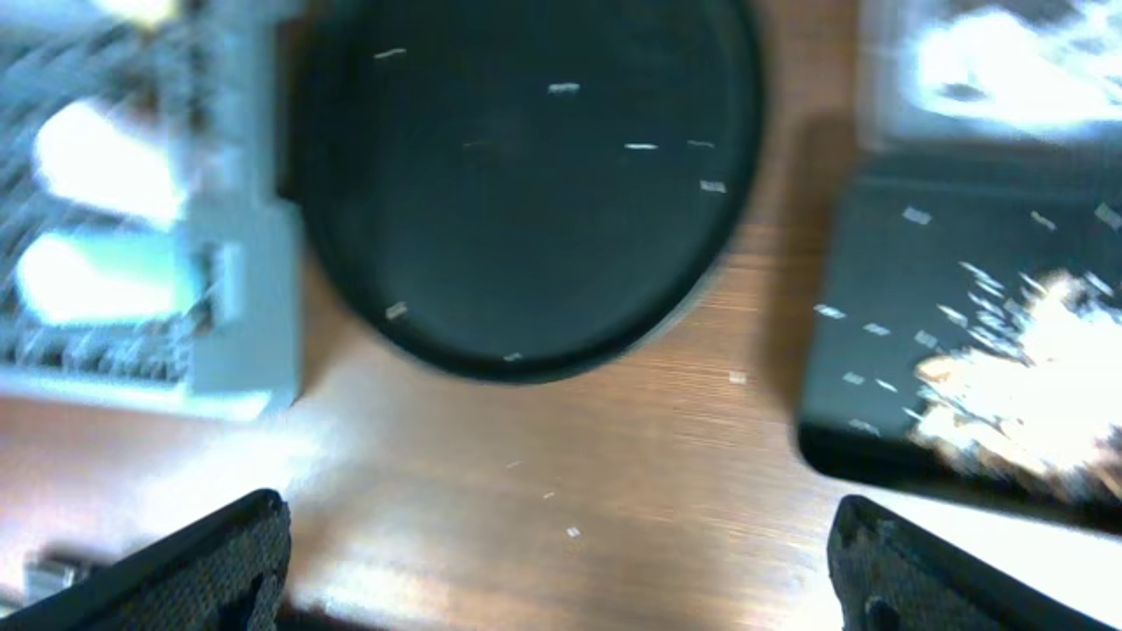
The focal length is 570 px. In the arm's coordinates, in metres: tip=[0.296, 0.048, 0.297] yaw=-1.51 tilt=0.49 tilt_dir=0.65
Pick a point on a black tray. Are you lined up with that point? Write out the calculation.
Black tray: pixel (898, 274)
Where the gripper would land: (687, 356)
Gap right in the image ≈ 0.127 m
Gap up in the image ≈ 0.054 m
Image right, in the arm's axes = (cos(yaw), sin(yaw)) = (cos(-1.51), sin(-1.51)) = (0.061, -0.998)
Image up, in the arm's axes = (-sin(yaw), cos(yaw)) = (0.998, 0.061)
Move = gap right × image right + gap up × image up = 0.127 × (0.061, -0.998) + 0.054 × (0.998, 0.061) = (0.062, -0.123) m
Goal = tip + move = (0.296, 0.048) + (0.062, -0.123) = (0.358, -0.075) m
Length of the move = √(0.062² + (-0.123)²) = 0.138 m
Lined up (within 0.02 m)? 0.138 ≥ 0.02, so no
